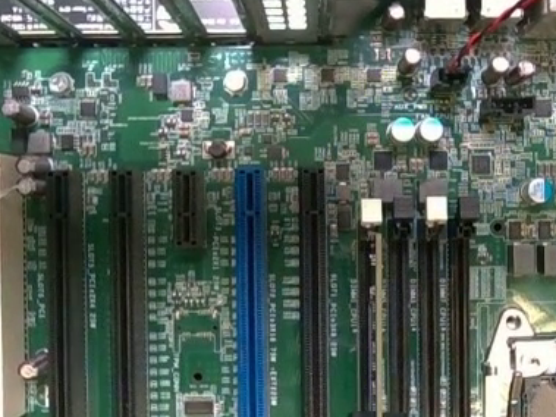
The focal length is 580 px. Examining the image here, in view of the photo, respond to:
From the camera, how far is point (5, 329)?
0.193m

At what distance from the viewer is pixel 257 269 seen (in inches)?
7.72

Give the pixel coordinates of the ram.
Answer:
(380, 353)

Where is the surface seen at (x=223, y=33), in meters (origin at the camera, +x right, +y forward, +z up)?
(-0.017, 0.195, 0.058)

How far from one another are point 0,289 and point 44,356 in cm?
2.7

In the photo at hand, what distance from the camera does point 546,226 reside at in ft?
0.625

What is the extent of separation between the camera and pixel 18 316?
0.653 feet

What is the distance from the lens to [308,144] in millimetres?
199

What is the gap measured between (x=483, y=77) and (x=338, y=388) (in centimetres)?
11.8

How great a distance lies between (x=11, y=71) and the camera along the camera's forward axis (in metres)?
0.206

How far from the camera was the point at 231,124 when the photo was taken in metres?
0.201

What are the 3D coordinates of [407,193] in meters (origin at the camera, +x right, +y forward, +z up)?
(0.044, 0.195, 0.005)

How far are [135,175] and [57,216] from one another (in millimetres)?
29

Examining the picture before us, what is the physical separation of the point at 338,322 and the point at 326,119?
2.74 inches

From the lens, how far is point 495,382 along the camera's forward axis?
0.191 meters
